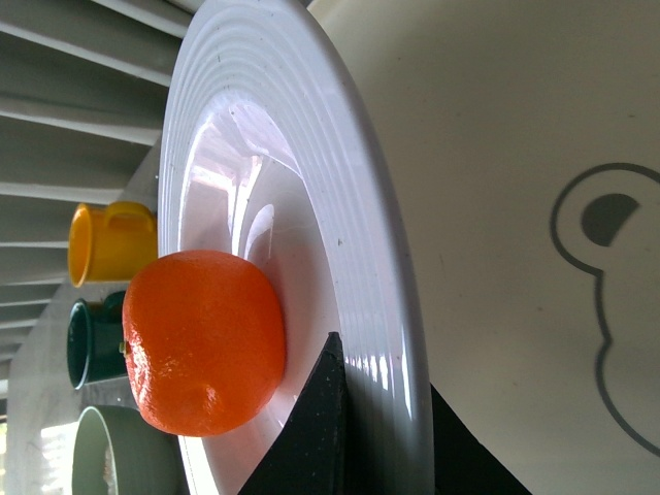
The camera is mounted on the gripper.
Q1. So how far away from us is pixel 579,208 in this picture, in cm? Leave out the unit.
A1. 13.1

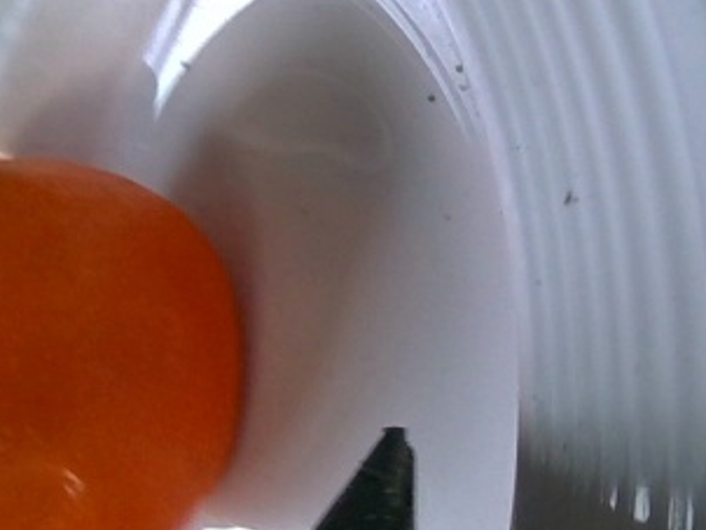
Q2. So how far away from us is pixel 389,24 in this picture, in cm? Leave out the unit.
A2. 13.5

